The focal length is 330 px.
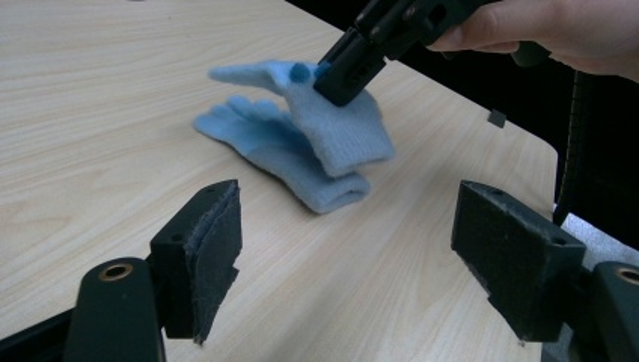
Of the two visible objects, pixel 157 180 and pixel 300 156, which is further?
pixel 300 156

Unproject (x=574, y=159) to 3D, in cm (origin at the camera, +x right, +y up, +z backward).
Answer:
(20.5, 1.8, -26.1)

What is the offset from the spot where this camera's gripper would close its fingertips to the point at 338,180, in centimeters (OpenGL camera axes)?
(0.2, 0.8, -9.7)

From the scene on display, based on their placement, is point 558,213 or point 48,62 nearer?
point 48,62

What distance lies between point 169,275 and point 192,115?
0.21m

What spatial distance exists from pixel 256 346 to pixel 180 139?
14.9 centimetres

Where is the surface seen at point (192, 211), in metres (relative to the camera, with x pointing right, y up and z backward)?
(-0.031, -0.007, -0.078)

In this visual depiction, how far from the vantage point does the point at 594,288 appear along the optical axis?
0.204ft

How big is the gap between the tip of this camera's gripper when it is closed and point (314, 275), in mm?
81

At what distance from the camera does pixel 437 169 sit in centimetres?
29.6

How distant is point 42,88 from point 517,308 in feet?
0.97

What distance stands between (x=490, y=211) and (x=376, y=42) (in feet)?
0.39

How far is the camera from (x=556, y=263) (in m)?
0.07

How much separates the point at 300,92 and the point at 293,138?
49 mm

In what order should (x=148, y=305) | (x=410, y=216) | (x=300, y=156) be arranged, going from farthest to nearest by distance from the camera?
(x=410, y=216) > (x=300, y=156) > (x=148, y=305)

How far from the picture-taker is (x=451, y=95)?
1.450ft

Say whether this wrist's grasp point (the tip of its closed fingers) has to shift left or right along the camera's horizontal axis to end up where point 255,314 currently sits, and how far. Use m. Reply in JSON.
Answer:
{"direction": "left", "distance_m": 0.040}

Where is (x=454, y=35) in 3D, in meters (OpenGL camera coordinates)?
(0.068, 0.073, -0.164)

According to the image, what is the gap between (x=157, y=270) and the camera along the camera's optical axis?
6.7 cm

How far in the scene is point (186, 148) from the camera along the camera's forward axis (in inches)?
8.77

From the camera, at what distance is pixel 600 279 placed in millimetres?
61

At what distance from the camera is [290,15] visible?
0.49 m

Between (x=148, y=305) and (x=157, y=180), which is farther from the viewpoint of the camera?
(x=157, y=180)

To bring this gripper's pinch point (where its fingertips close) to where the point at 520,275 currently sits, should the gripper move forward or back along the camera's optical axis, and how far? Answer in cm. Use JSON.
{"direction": "back", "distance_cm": 4.0}

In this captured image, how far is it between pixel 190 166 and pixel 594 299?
0.20 meters

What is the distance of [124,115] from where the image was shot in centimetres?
22.9

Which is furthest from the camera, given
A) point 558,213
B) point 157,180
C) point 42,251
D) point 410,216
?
point 558,213
